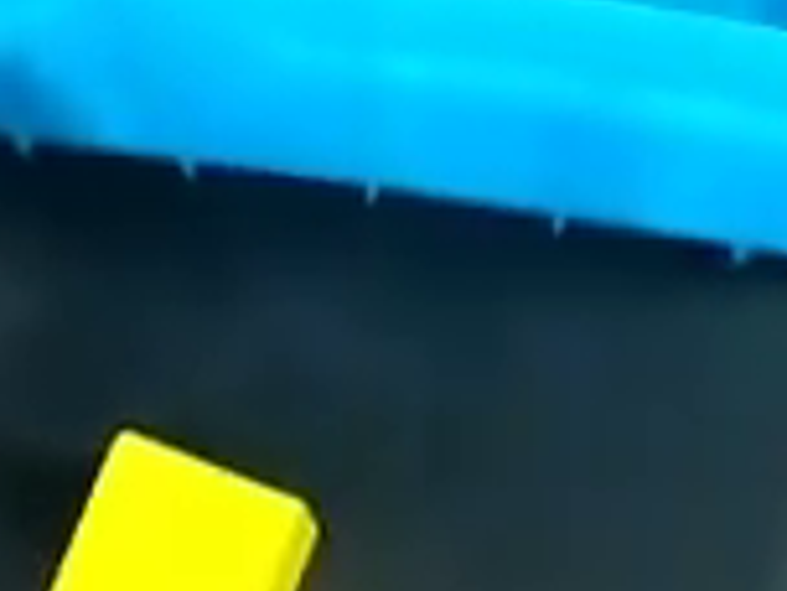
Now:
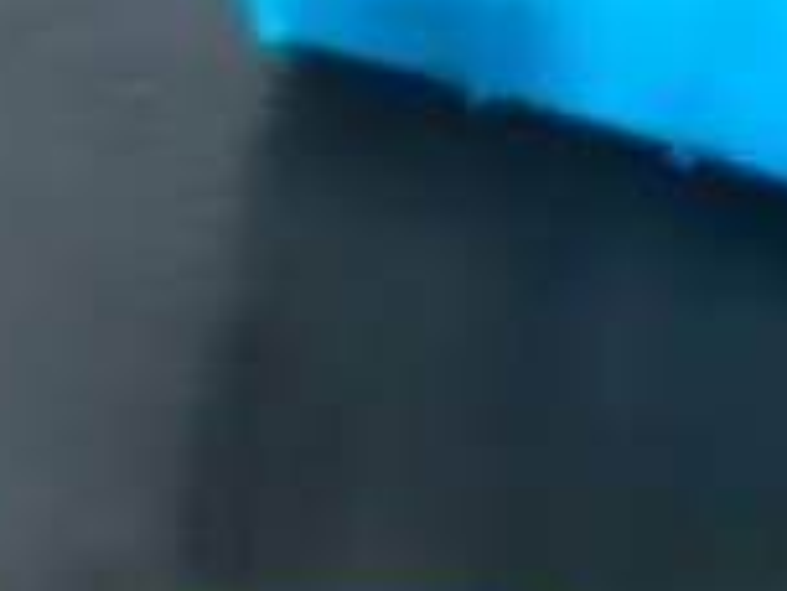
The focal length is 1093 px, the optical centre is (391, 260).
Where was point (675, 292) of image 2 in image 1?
[204, 287]
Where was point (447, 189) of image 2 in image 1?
[19, 226]
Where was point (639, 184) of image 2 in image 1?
[173, 199]
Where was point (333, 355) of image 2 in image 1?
out of view
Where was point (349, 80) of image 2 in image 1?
out of view
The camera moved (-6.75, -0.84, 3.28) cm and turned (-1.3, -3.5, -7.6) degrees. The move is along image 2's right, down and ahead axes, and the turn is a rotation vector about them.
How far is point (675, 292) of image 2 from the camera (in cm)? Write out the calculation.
In image 1: (204, 287)
Lens distortion: small
Corrected for the turn = (204, 287) rotated by (1.3, 3.5, 7.6) degrees = (272, 242)
Shift in x = 272 - 675 = -403 px
Pixels from centre = 272 - 391 = -119 px
Depth = (focal length * move right - pixels from centre * move ahead) / shift = (1093 * (-6.75) - (-119) * 3.28) / (-403) = (-7377.75 - (-390.32)) / (-403) = -6987.43 / (-403) = 17.3 cm
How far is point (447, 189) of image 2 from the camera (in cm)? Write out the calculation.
In image 1: (19, 226)
Lens distortion: too large to triangulate
Estimated depth ≈ 17.6 cm
